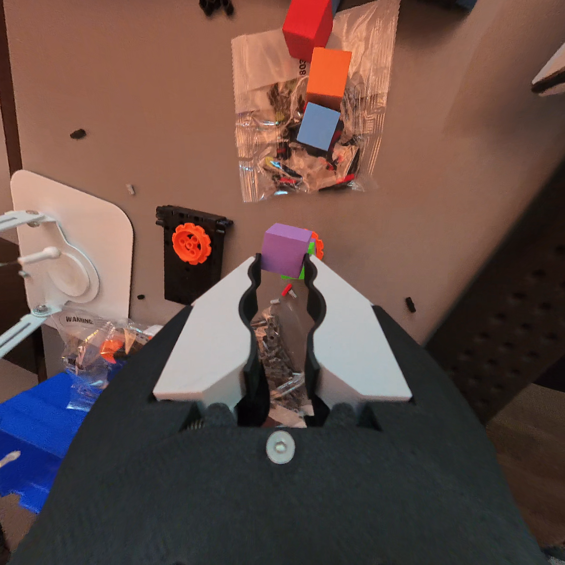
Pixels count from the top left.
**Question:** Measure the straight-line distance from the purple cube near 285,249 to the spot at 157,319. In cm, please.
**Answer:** ~25.9cm

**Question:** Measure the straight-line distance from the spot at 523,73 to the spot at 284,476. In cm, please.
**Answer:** ~27.7cm

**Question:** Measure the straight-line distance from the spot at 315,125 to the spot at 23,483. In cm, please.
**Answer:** ~70.4cm

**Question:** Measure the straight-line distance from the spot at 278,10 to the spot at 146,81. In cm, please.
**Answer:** ~13.1cm

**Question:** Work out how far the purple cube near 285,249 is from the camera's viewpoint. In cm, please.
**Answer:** Approximately 14.0cm.

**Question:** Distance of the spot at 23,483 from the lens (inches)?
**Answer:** 16.2in.

